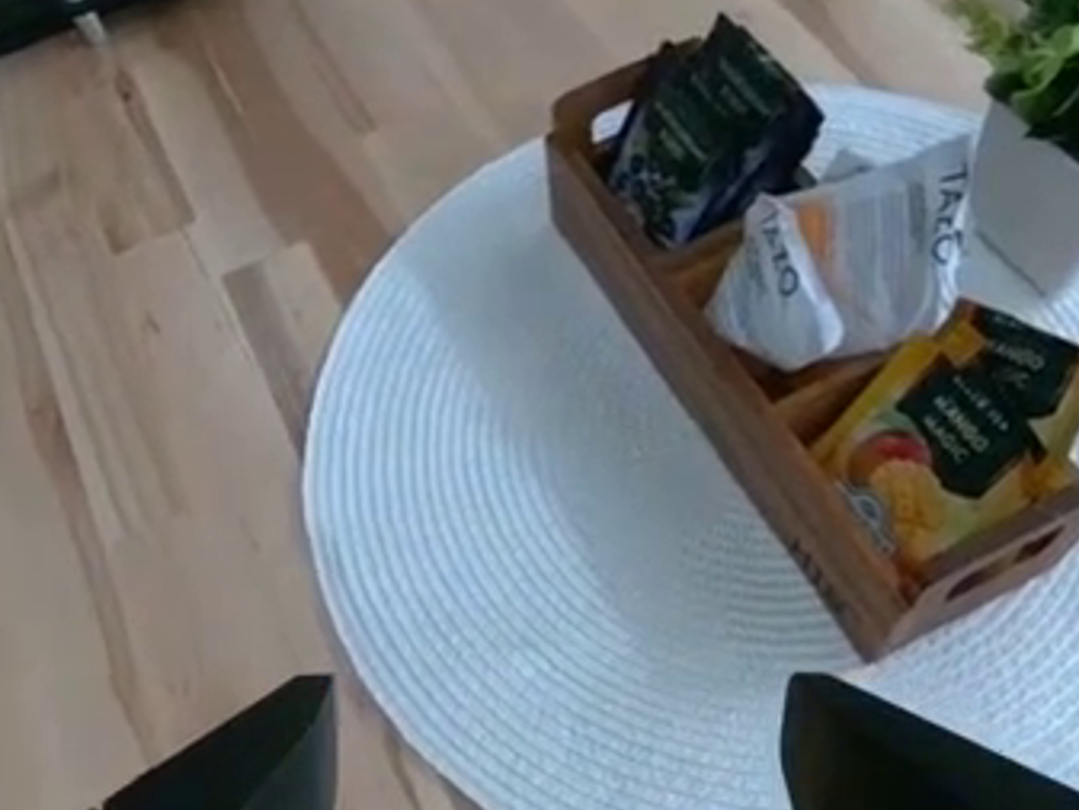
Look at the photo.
Operator: Estimate the physical length of the white sachet at column 840, row 276 from the picture.
a) 0.048m
b) 0.089m
c) 0.026m
Robot: b
Operator: Give the depth of the white sachet at column 840, row 276 relative to the camera.
a) 0.117m
b) 0.663m
c) 0.372m
d) 0.209m
Robot: c
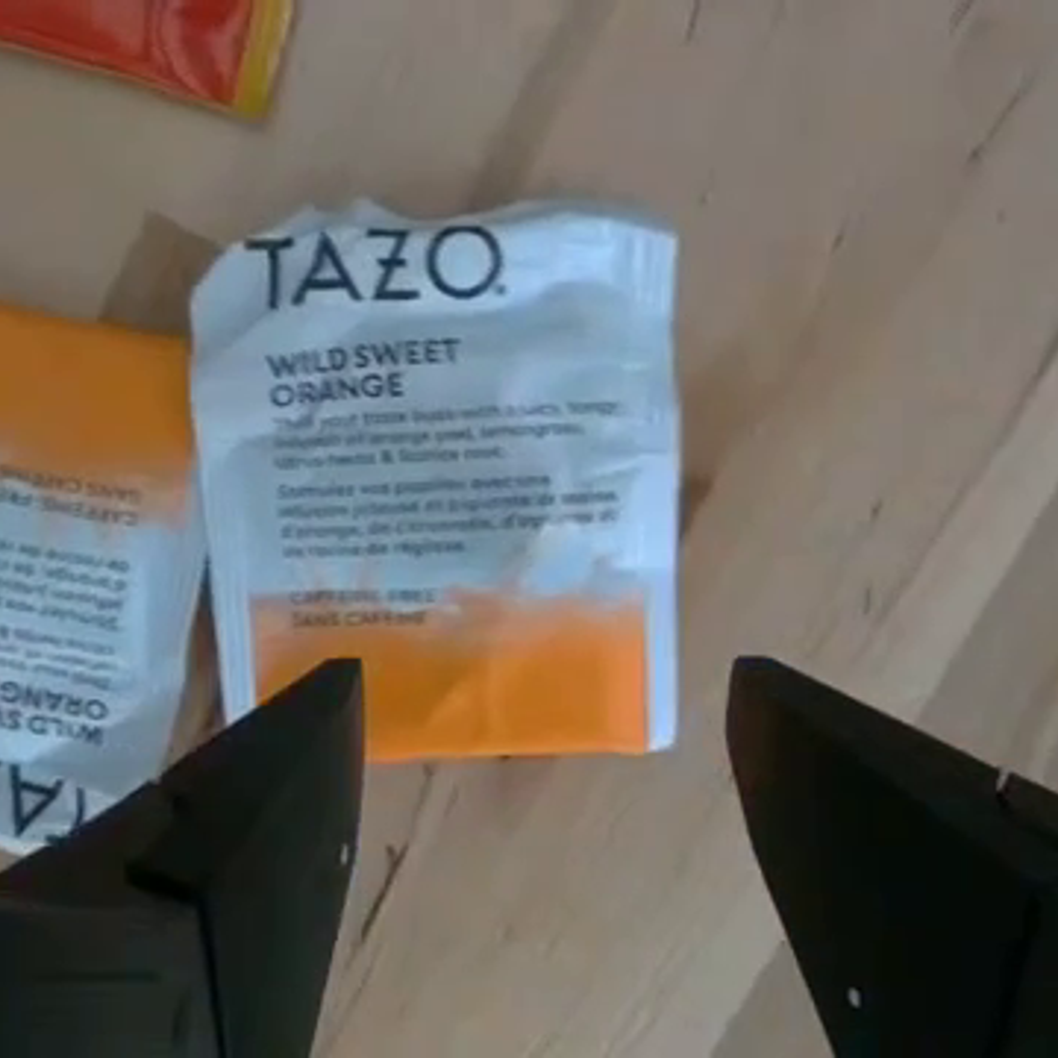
Operator: Give the depth of the white Tazo sachet at column 439, row 395 relative to the camera.
a) 0.141m
b) 0.371m
c) 0.228m
d) 0.602m
Robot: a
